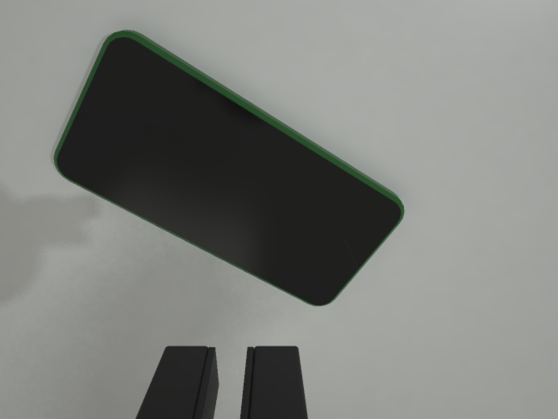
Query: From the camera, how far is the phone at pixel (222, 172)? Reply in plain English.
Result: Close to 190mm.
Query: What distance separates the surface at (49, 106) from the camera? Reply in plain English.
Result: The surface at (49, 106) sits about 184mm away.
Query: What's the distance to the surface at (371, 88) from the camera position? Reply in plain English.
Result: Roughly 184mm.
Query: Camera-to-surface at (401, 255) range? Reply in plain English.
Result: Around 220mm.
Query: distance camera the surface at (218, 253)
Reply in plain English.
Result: Roughly 207mm from the viewpoint.
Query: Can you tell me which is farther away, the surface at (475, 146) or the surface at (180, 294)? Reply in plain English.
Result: The farther one is the surface at (180, 294).
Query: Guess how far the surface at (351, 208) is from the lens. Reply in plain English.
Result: About 199mm.
